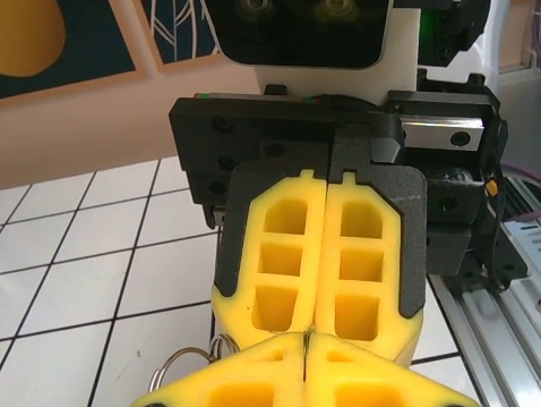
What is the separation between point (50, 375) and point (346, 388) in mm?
411

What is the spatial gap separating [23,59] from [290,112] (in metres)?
0.671

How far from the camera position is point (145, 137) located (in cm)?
73.6

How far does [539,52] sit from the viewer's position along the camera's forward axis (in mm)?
643

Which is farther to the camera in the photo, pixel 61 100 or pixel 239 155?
pixel 61 100

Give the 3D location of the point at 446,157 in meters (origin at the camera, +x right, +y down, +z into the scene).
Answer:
(0.058, -0.015, 0.144)

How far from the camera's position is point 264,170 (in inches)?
4.83

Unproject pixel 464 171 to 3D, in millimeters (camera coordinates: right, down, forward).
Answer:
(64, -11, 144)

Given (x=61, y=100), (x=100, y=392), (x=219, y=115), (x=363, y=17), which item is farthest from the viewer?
(x=61, y=100)

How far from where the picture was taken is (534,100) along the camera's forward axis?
59.7 cm

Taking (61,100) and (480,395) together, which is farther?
(61,100)

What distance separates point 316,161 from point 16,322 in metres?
0.456

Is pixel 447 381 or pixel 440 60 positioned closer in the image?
pixel 440 60

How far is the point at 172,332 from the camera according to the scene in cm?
41.5

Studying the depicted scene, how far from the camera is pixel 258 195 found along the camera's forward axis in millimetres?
118

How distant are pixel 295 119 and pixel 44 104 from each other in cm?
68.8

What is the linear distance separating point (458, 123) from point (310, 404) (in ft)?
0.337

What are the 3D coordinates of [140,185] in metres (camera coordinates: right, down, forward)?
(-0.177, -0.025, 0.626)

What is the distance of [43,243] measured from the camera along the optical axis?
56.7 centimetres

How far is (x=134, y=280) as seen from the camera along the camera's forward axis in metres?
0.480

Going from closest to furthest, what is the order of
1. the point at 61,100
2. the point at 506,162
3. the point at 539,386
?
the point at 539,386 < the point at 506,162 < the point at 61,100

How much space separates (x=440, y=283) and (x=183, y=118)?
1.067 feet

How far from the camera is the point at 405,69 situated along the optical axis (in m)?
0.134
